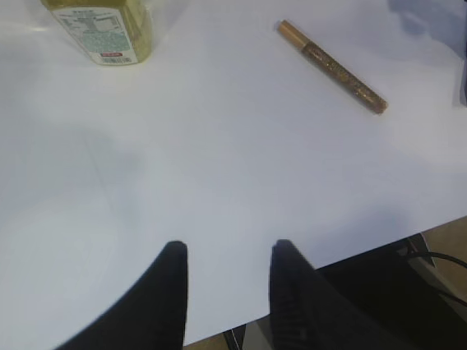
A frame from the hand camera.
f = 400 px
how far to the gold pen located at 307,48 from the fingertips
Answer in inches.
12.2 inches.

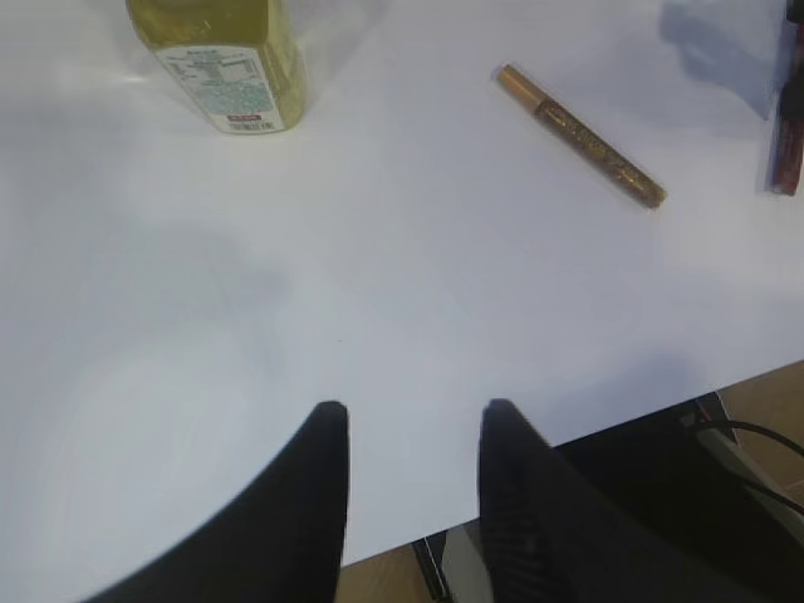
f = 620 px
how far to the gold pen located at 543,107 from the fingertips
Answer in inches.
12.2 inches.

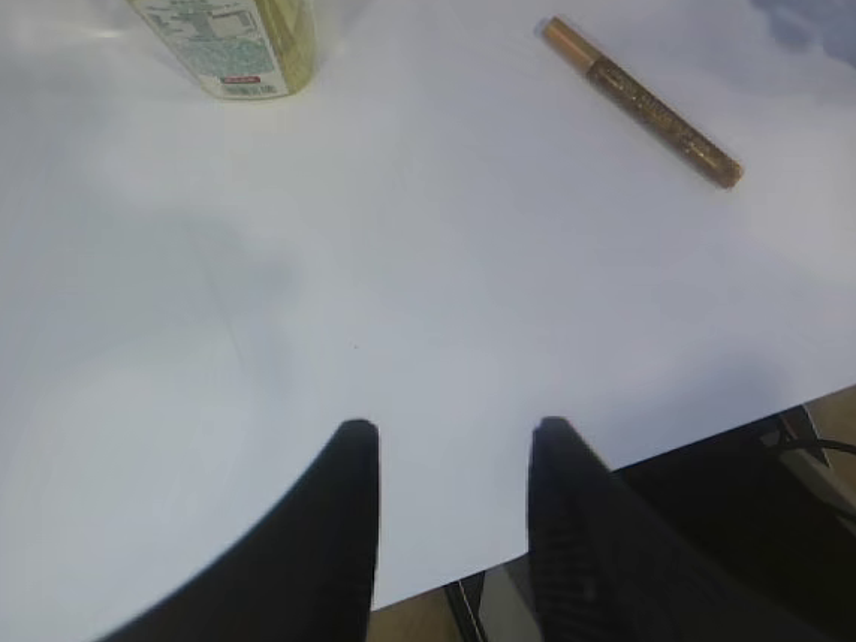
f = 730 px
how far to the gold pen located at 587,60 from the fingertips
Answer in inches.
12.3 inches.

